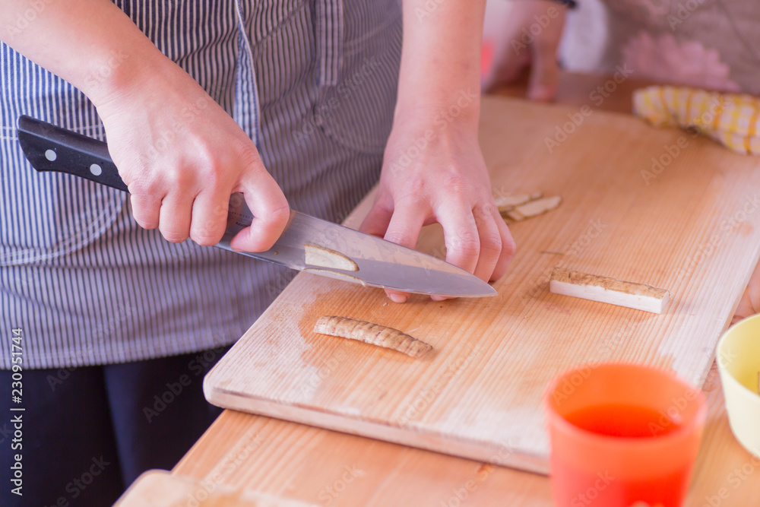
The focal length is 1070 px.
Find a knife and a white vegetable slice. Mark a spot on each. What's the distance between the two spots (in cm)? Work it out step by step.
Knife: at (288, 245), depth: about 65.8 cm
White vegetable slice: at (608, 290), depth: about 64.7 cm
Difference across the image: about 19.6 cm
Depth difference = 65.8 - 64.7 = 1.1 cm
Total distance = sqrt(difference across the image^2 + depth difference^2) = sqrt(19.6^2 + 1.1^2) = 19.6 cm
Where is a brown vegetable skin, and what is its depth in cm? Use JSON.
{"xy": [372, 335], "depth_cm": 62.1}
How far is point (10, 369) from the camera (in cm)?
72.8
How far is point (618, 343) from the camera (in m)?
0.619
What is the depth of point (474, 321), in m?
0.644
